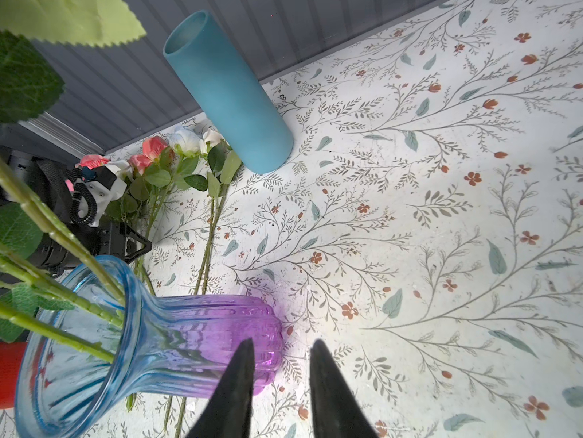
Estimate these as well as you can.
Prompt: What depth does the camera see the surface at (332, 43) at in centimetres?
Response: From the lens, the surface at (332, 43) is about 51.6 centimetres away.

Prompt: the depth at the surface at (263, 151) in centimetres?
Response: Relative to the camera, the surface at (263, 151) sits at a depth of 38.7 centimetres.

Prompt: What is the true 3D distance from the surface at (381, 220) to the surface at (531, 69) in centimetres?
Response: The vector from the surface at (381, 220) to the surface at (531, 69) has a length of 26.0 centimetres.

Prompt: Which one is more distant from the lens: the surface at (531, 69) or the surface at (196, 339)?
Response: Looking at the surface at (531, 69) and the surface at (196, 339), the one further back is the surface at (531, 69).

Prompt: Using depth, how far is the surface at (332, 43) from the surface at (453, 107) in centimetres?
Response: Measured point to point, the surface at (332, 43) and the surface at (453, 107) are 30.0 centimetres apart.

Prompt: The surface at (453, 107) — depth in centimetres?
Response: In camera coordinates, the surface at (453, 107) has a depth of 34.4 centimetres.

Prompt: Quick check: how far is the surface at (511, 232) from the surface at (263, 151) in centimetres?
Response: The surface at (263, 151) lies at a distance from the surface at (511, 232) of about 32.1 centimetres.

